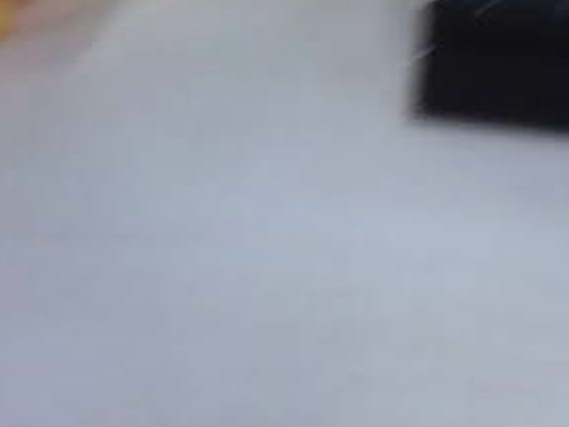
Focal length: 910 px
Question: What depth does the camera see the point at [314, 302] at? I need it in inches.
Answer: 11.3

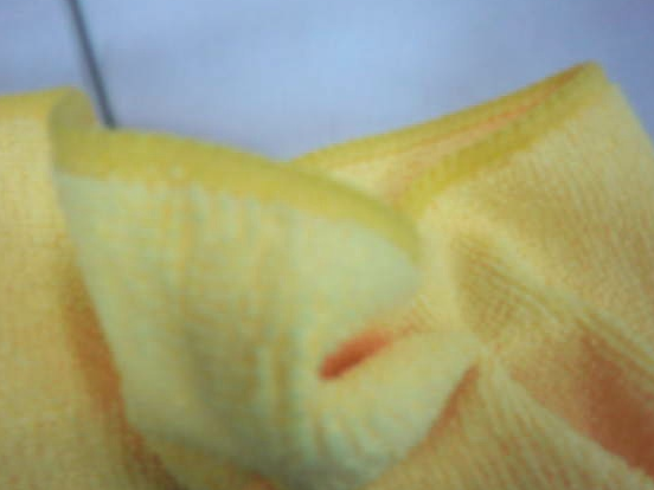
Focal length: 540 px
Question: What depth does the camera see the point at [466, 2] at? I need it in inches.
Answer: 4.9

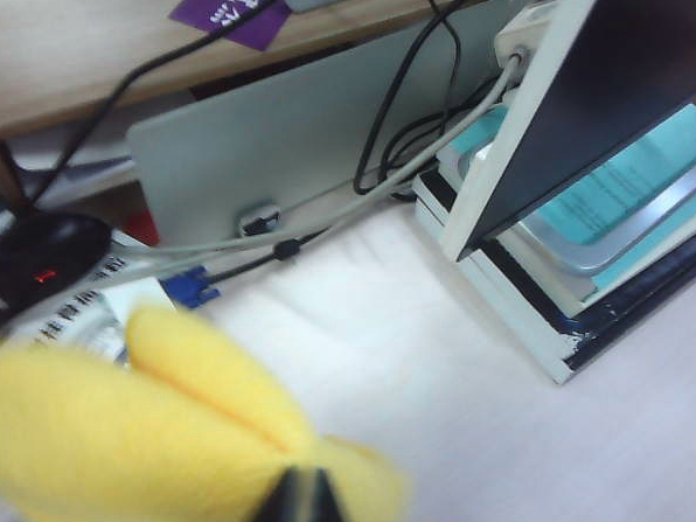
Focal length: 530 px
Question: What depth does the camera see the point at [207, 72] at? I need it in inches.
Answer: 16.1

